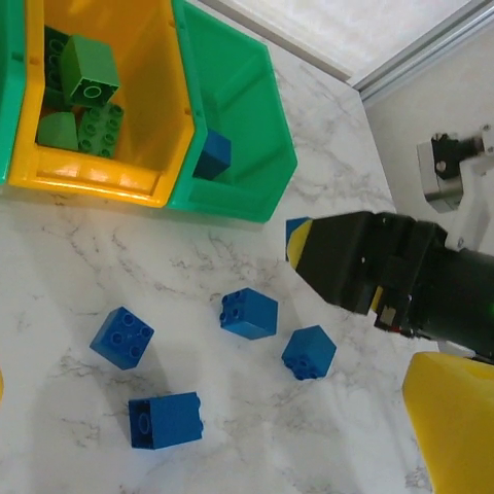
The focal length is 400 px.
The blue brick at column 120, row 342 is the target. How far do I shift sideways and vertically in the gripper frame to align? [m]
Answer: Aligning the claw with the blue brick at column 120, row 342 in the gripper's own frame takes 0.056m left and 0.119m down.
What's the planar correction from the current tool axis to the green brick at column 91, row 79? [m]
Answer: To center the green brick at column 91, row 79 on the tool axis, the gripper moves 0.082m left and 0.034m up.
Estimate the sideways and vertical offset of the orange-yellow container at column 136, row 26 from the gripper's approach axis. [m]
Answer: It's 0.061m left and 0.067m up in the gripper's frame.
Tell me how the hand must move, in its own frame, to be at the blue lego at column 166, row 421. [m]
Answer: In the end effector's own frame, reaching the blue lego at column 166, row 421 takes a move of 0.024m left, 0.158m down and 0.104m forward.
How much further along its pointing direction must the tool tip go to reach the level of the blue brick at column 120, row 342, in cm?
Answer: Estimated 13.6cm.
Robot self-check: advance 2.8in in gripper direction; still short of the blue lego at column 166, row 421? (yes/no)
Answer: yes
